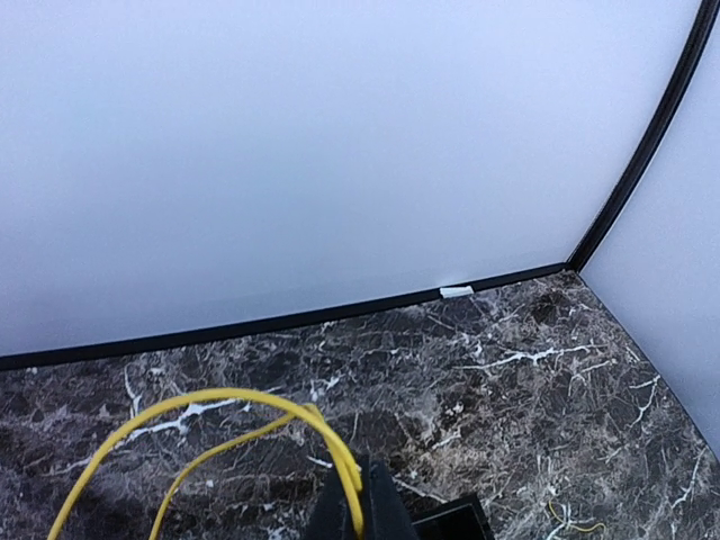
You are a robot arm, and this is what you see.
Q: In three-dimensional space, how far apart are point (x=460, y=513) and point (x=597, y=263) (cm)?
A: 68.5 cm
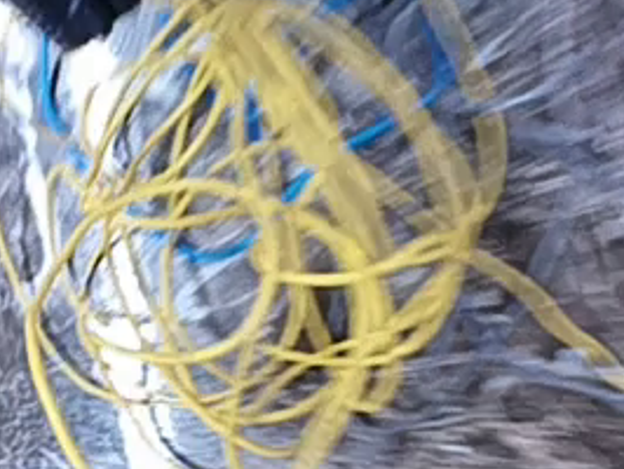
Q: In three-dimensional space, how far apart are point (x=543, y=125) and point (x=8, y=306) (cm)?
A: 14.1 cm
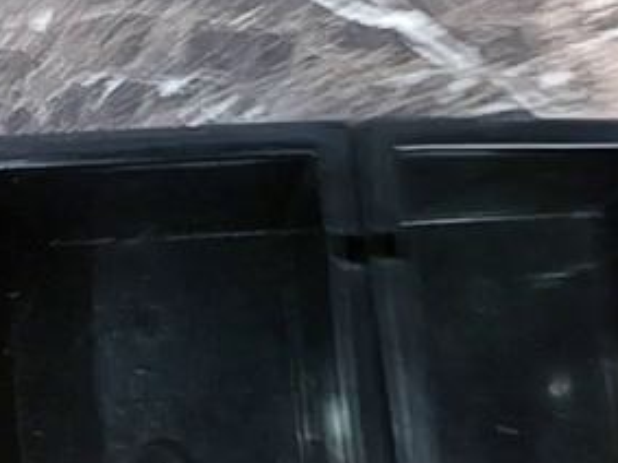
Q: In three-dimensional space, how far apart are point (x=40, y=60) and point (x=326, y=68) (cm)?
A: 11.2 cm
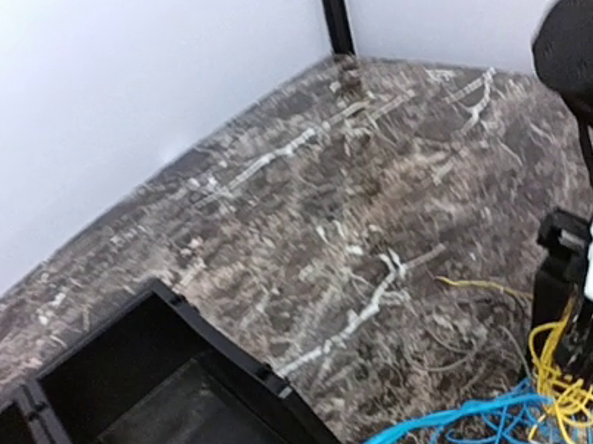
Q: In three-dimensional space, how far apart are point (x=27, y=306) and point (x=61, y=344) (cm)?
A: 9.1 cm
